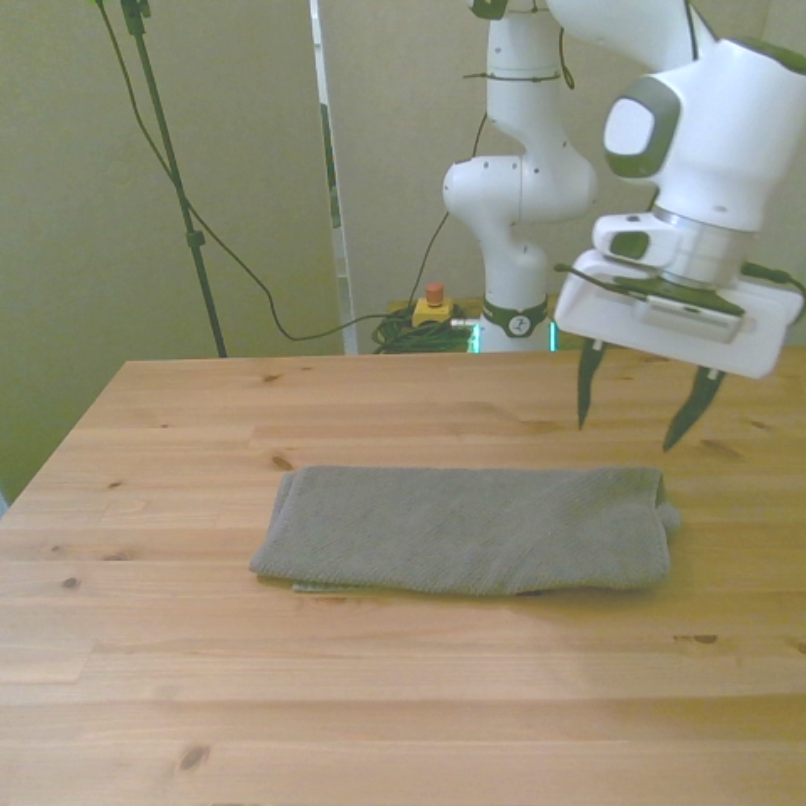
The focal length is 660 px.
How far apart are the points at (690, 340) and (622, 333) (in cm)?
6.0
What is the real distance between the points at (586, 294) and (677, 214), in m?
0.10
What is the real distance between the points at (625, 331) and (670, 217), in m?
0.11
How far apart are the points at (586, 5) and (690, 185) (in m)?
0.28
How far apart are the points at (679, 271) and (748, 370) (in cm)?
12.2
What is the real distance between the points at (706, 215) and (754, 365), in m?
0.15
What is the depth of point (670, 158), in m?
0.55
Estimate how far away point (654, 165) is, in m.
0.56
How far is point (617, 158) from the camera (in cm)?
58.8
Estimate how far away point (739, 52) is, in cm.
48.9
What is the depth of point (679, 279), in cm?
56.1
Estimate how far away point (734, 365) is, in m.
0.59
